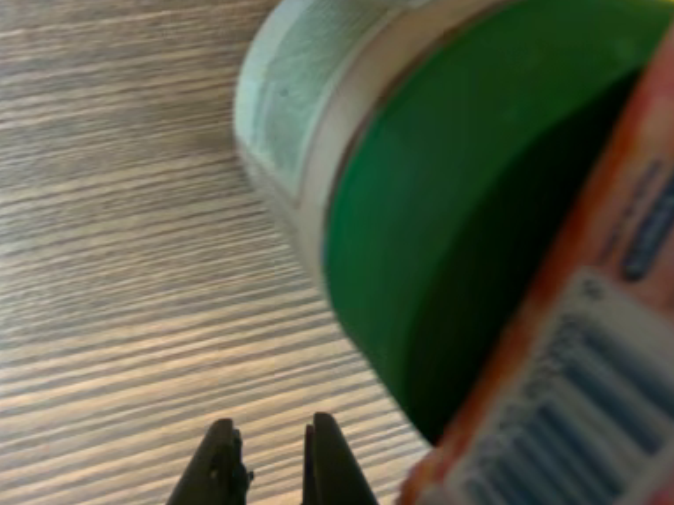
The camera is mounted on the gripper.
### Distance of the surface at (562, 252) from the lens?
The depth is 2.5 inches.

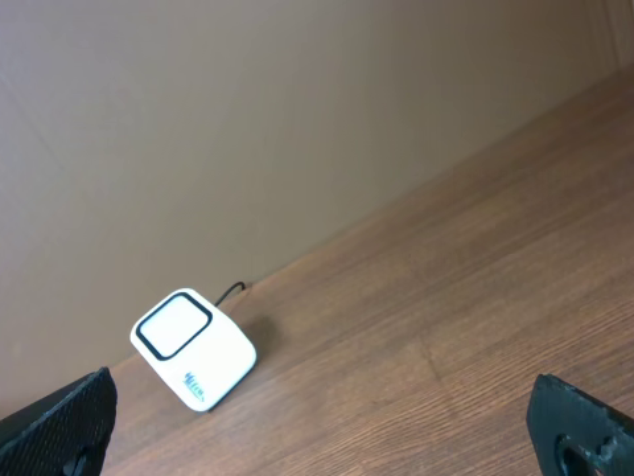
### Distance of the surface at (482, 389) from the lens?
The depth is 11.6 inches.

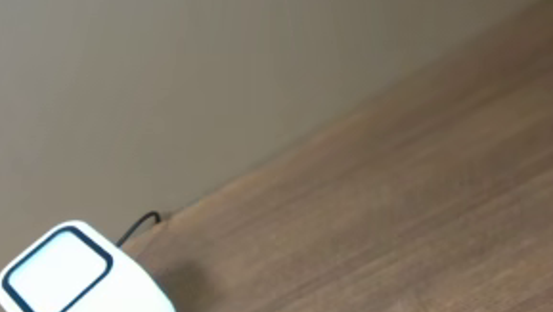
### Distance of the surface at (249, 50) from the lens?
The depth is 23.6 inches.

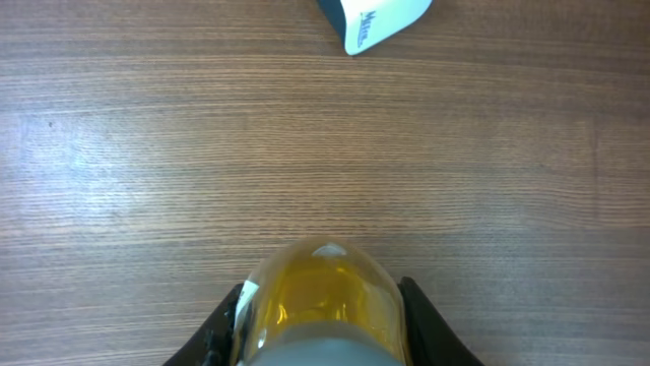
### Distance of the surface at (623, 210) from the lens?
The depth is 11.7 inches.

